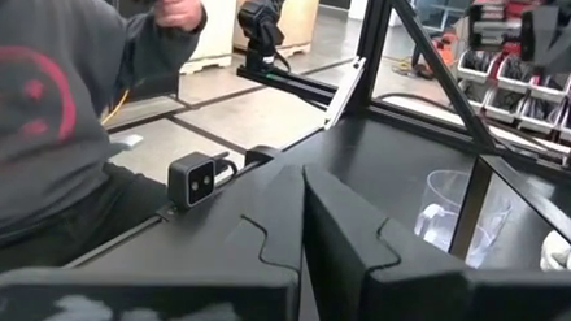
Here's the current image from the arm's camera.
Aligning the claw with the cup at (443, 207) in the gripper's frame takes 14.8 centimeters to the right and 14.8 centimeters down.
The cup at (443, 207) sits 29.7 centimeters from the gripper's fingertips.
